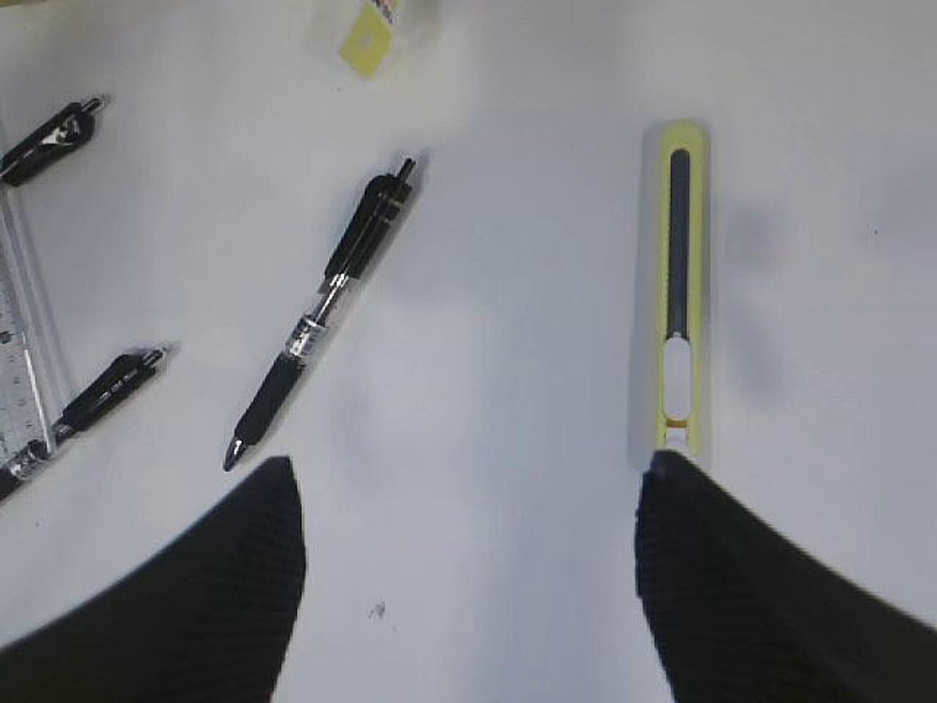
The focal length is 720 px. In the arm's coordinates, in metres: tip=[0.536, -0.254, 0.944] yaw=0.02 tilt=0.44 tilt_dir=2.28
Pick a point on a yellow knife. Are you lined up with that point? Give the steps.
Yellow knife: at (675, 293)
Spot straight below the gripper: (572, 353)
Error right in the picture ≈ 0.035 m
Error up in the picture ≈ 0.022 m
Picture right, in the arm's axes = (cos(yaw), sin(yaw)) = (cos(0.02), sin(0.02)) = (1.000, 0.020)
Picture up, in the arm's axes = (-sin(yaw), cos(yaw)) = (-0.020, 1.000)
Move = error right · picture right + error up · picture up = 0.035 · (1.000, 0.020) + 0.022 · (-0.020, 1.000) = (0.035, 0.023) m
Goal = tip + move = (0.536, -0.254) + (0.035, 0.023) = (0.571, -0.231) m
Length of the move = √(0.035² + 0.023²) = 0.042 m
Lined up (within 0.02 m)? 0.042 ≥ 0.02, so no
